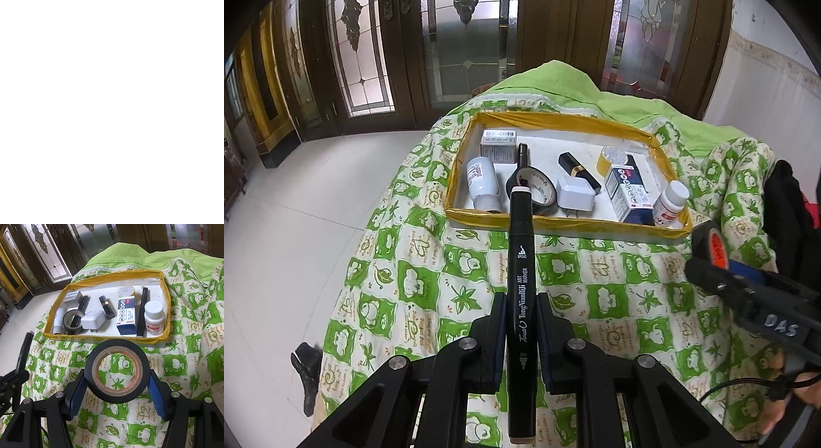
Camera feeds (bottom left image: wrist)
Is the black tape roll seen at 143,368 at a shallower depth than the grey box seen at 74,298? Return a boolean.
True
Estimate the true distance between the grey box seen at 74,298 and the lipstick seen at 107,307. No need to be exact. Tell me briefly.
Around 11 cm, point to point.
Which has more distance from the camera: the spot at 53,309 or the spot at 156,437? Tell me briefly.
The spot at 53,309, by depth.
How far does the blue box seen at 126,315 lie from the point of view of this shot? No need to be exact. Tell me briefly.
Roughly 21 cm from the viewpoint.
From where this photo was taken, how far away is the white charger seen at 92,322? No need to be exact. Tell me briefly.
Depth: 23 cm.
Measure how much further back the lipstick seen at 107,307 is relative to the quilt seen at 194,364. No need to be exact. Tell me briefly.
11 cm farther.
